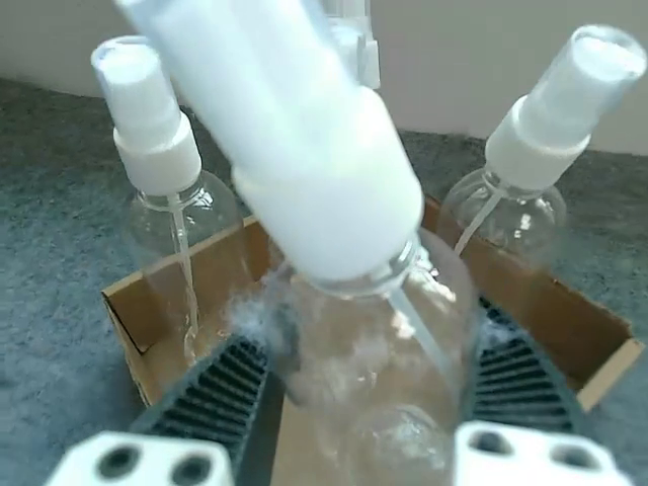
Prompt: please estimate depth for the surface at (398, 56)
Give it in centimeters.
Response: 31.7 centimeters

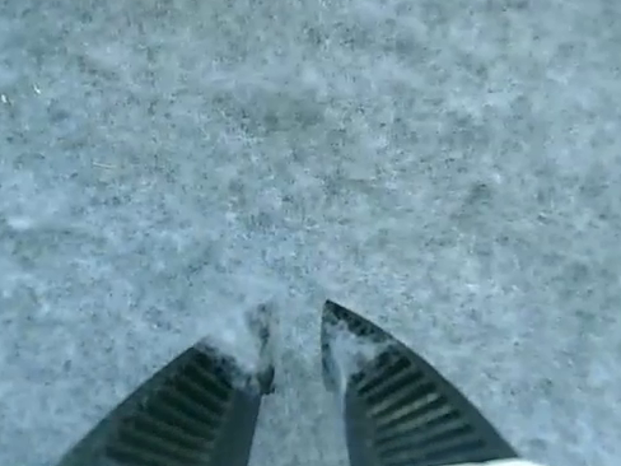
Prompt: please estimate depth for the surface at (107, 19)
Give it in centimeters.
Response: 14.1 centimeters

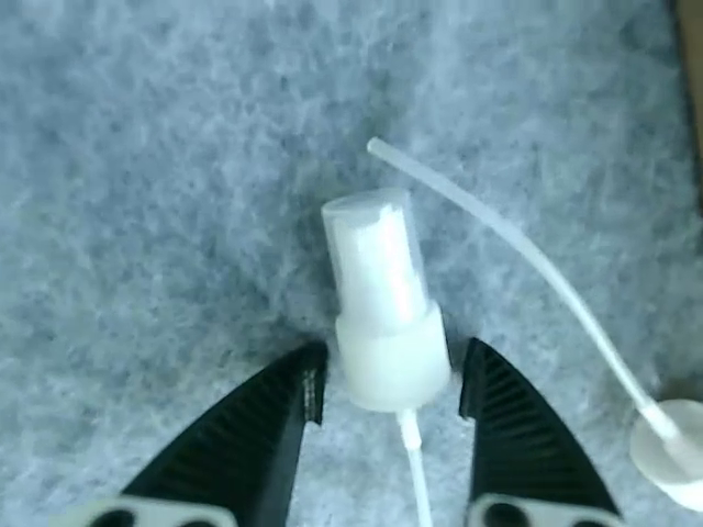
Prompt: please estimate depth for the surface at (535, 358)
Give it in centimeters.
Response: 12.2 centimeters

